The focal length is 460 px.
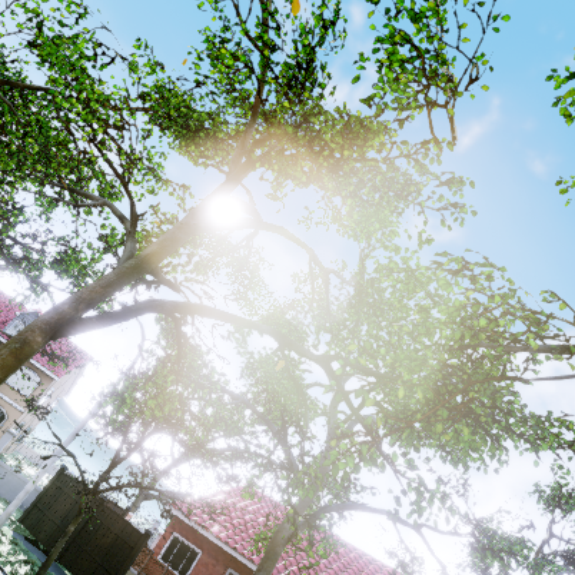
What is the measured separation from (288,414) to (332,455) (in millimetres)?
13947

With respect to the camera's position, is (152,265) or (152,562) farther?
(152,562)

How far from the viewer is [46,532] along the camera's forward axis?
63.0ft

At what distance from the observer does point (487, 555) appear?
16066mm

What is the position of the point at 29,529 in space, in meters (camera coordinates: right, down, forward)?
(-10.66, 9.97, 19.56)

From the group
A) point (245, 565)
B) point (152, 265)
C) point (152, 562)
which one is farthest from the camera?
point (152, 562)

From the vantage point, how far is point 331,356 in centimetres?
884

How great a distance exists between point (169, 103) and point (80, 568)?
1704 centimetres

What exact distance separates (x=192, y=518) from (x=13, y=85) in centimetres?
1998

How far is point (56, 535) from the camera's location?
62.2ft

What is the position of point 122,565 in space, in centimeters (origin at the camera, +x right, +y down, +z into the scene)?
(-601, 1012, 1728)

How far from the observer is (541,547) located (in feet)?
78.5

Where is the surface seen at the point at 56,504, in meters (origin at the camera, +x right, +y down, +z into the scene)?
(-9.76, 9.12, 19.96)

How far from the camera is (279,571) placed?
20445mm

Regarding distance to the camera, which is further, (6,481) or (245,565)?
(6,481)

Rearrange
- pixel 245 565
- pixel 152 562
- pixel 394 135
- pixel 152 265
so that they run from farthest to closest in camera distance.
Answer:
pixel 152 562
pixel 245 565
pixel 152 265
pixel 394 135

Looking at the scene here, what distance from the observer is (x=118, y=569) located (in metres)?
17.2

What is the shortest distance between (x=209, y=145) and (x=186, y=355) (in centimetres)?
630

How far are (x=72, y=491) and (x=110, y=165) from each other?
1614 cm

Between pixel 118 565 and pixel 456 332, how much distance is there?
1707cm

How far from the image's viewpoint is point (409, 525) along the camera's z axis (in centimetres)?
1562

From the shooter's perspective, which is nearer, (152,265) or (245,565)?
(152,265)

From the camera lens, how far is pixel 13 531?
18782mm
